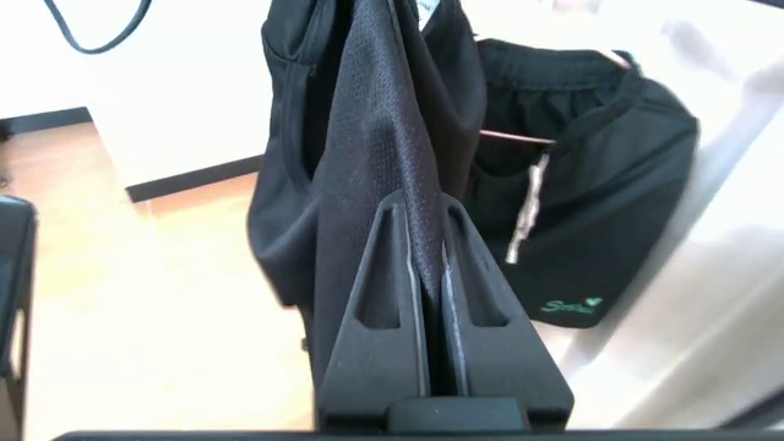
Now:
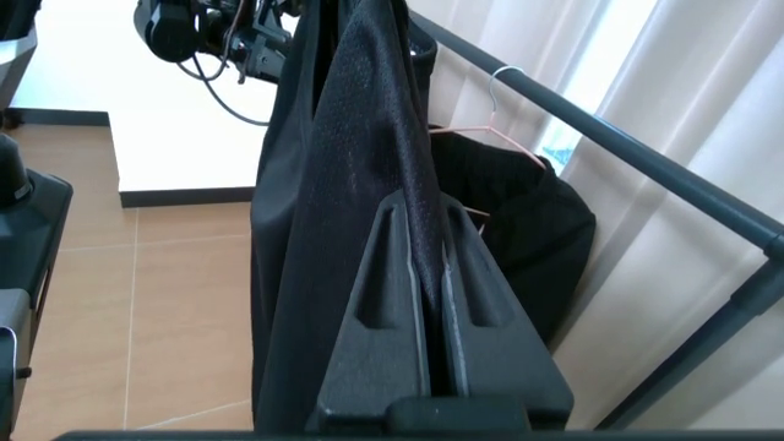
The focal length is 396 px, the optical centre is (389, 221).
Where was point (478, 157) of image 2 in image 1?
[527, 69]
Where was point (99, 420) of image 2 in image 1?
[160, 421]
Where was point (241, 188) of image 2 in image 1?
[252, 157]
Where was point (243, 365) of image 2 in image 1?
[288, 342]
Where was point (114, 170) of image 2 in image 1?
[111, 166]
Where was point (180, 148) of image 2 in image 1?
[173, 129]
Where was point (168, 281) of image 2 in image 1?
[194, 270]
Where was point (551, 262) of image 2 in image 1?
[637, 188]
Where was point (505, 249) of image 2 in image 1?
[575, 182]
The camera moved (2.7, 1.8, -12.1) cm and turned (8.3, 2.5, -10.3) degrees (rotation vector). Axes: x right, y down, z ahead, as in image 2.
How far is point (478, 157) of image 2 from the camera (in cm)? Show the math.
Match in image 1: (527, 69)
Lens distortion: small
Corrected for the turn = (527, 69) rotated by (-8.3, -2.5, 10.3) degrees = (522, 157)
Parallax in x = 522 - 478 = 44 px
Pixels from centre = 522 - 389 = 133 px
Depth = (focal length * move right - pixels from centre * move ahead) / parallax = (396 * 2.7 - 133 * (-12.1)) / 44 = (1069.2 - (-1609.3)) / 44 = 2678.5 / 44 = 60.9 cm
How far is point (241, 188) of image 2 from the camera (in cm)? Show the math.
Match in image 1: (252, 157)
Lens distortion: small
Corrected for the turn = (252, 157) rotated by (-8.3, -2.5, 10.3) degrees = (244, 189)
Parallax in x = 244 - 241 = 3 px, too small to triangulate
Depth by eye ≈ 204.1 cm
